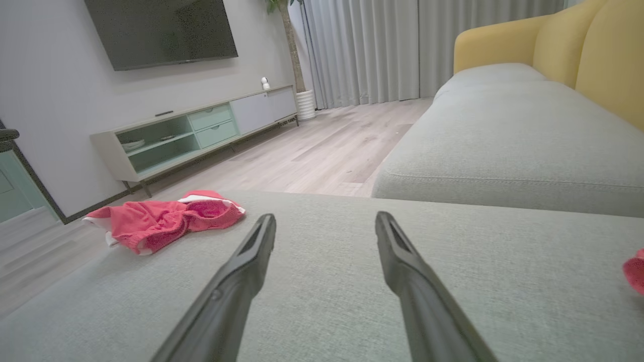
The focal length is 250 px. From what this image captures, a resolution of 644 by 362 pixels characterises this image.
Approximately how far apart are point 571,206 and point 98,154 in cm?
256.3

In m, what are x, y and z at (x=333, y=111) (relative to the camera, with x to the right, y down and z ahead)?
(0.179, -1.372, 3.805)

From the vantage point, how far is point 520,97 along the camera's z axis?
0.851 metres

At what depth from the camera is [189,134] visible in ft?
6.765

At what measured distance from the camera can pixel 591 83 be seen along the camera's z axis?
35.10 inches

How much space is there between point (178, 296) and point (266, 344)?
13.9 cm

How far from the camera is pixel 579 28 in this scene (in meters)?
1.034

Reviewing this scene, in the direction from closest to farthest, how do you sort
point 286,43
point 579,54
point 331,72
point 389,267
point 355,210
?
point 389,267
point 355,210
point 579,54
point 286,43
point 331,72

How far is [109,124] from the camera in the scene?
185.1cm

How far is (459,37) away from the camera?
91.89 inches

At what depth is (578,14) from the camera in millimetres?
1062

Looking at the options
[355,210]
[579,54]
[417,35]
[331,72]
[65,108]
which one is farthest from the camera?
[331,72]

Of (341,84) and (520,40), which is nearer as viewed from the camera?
(520,40)

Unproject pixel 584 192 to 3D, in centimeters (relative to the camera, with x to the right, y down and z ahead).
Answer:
(44.1, -1.3, 39.4)

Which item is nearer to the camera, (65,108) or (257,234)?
(257,234)

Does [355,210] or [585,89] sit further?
[585,89]

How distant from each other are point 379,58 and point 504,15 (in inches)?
58.82

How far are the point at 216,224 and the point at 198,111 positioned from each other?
207.5 cm

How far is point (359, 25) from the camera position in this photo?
11.073 ft

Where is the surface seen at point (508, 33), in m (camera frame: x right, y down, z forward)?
(1.617, -1.442, 2.046)

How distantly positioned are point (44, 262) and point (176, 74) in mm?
1799

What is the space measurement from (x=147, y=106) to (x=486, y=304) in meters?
2.621

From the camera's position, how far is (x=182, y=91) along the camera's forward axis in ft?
7.563
